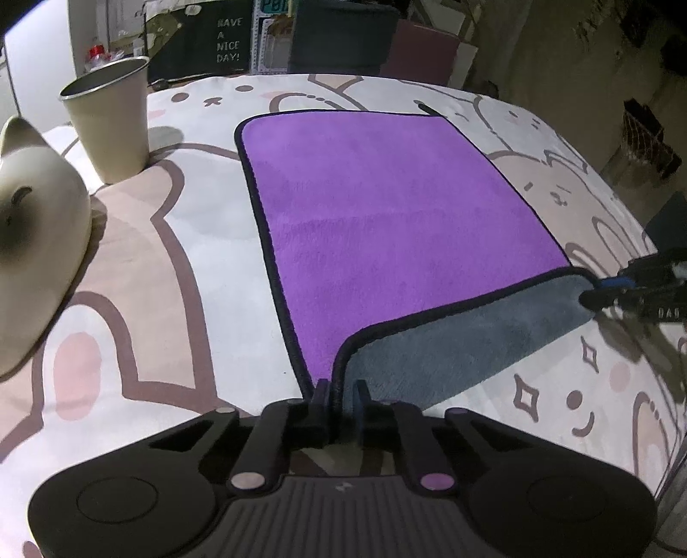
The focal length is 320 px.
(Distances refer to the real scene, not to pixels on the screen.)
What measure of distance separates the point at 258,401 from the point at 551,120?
3056mm

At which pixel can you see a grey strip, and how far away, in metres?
(454, 343), 0.187 metres

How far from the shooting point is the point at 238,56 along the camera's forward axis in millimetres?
1360

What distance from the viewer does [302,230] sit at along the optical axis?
0.733 ft

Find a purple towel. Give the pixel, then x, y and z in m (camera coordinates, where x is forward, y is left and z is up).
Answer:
[386,206], at (0.255, -0.036, 0.090)

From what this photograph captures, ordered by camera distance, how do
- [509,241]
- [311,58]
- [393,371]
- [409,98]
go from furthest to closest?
[311,58]
[409,98]
[509,241]
[393,371]

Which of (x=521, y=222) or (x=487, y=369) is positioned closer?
(x=487, y=369)

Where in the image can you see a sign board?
(227,41)

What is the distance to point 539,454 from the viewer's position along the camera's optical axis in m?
0.06

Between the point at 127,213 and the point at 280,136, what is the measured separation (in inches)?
6.55

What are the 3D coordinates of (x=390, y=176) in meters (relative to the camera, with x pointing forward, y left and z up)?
(0.279, -0.045, 0.130)

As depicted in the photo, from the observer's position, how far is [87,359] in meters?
0.15

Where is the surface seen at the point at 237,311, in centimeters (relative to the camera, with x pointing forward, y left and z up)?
(18.8, 6.4, 0.2)

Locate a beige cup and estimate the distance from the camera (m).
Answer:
(112, 125), 0.174 m

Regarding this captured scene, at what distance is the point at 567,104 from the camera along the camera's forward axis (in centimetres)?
170.8

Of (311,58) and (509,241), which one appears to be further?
(311,58)

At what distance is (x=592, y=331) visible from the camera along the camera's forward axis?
244 mm

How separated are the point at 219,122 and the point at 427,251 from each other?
0.27m

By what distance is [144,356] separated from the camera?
16.2 cm

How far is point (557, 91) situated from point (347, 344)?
3033mm

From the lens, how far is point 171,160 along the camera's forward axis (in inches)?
9.77
